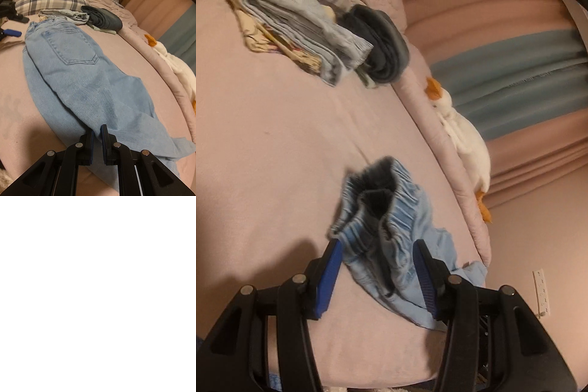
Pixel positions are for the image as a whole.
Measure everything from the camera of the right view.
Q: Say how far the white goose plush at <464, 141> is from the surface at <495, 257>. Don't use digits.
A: One hundred fourteen centimetres
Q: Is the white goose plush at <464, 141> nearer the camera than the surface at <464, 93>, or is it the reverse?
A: The white goose plush at <464, 141>
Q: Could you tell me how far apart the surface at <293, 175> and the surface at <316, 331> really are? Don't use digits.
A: Thirteen centimetres
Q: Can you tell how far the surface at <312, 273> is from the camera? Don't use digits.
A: Eight centimetres
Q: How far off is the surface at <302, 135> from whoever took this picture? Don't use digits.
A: Seventeen centimetres
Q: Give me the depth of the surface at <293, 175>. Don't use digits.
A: Fifteen centimetres
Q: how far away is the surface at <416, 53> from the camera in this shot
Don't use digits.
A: Eighty-four centimetres
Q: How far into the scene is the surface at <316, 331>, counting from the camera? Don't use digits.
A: Eleven centimetres
